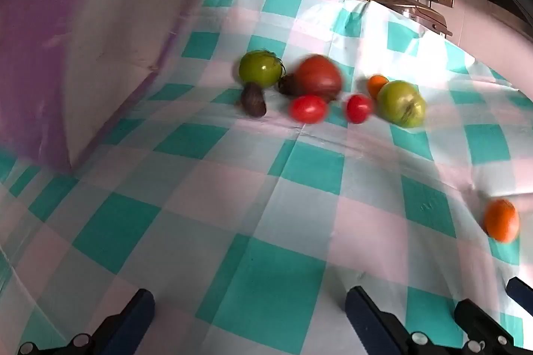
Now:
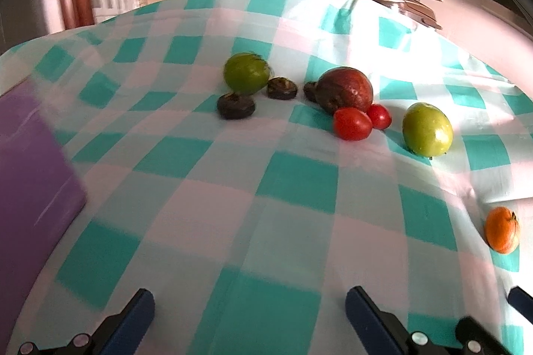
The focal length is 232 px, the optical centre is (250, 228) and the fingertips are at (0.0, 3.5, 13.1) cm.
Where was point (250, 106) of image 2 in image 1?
[263, 99]
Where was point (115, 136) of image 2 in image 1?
[135, 122]
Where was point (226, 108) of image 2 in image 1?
[241, 100]
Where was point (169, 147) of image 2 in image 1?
[186, 133]
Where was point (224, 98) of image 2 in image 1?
[238, 91]
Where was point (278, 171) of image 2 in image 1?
[287, 161]
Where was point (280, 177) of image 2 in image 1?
[288, 167]
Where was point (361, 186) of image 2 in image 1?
[365, 173]
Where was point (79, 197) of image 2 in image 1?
[95, 177]
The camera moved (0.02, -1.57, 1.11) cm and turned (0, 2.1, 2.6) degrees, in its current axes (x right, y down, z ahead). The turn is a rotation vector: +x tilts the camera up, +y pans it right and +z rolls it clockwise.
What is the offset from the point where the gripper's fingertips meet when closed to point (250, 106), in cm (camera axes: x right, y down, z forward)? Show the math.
Same point in image 1: (263, 99)
Lens distortion: too large to triangulate
Depth by eye ≈ 20.9 cm
Right of the camera ≈ 0.0 cm
Down from the camera ≈ -12.2 cm
Offset = (right, down, depth) − fingertips = (0.0, -12.2, 20.9) − (0.0, 3.5, 13.1) = (0.0, -15.7, 7.8) cm
Would closing now pinch that exact spot? no
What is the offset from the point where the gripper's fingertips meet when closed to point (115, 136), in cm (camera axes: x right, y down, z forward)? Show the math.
Same point in image 1: (135, 122)
Lens distortion: too large to triangulate
Depth by eye ≈ 21.0 cm
Right of the camera ≈ -15.0 cm
Down from the camera ≈ -10.2 cm
Offset = (right, down, depth) − fingertips = (-15.0, -10.2, 21.0) − (0.0, 3.5, 13.1) = (-15.0, -13.7, 7.9) cm
Would closing now pinch that exact spot? no
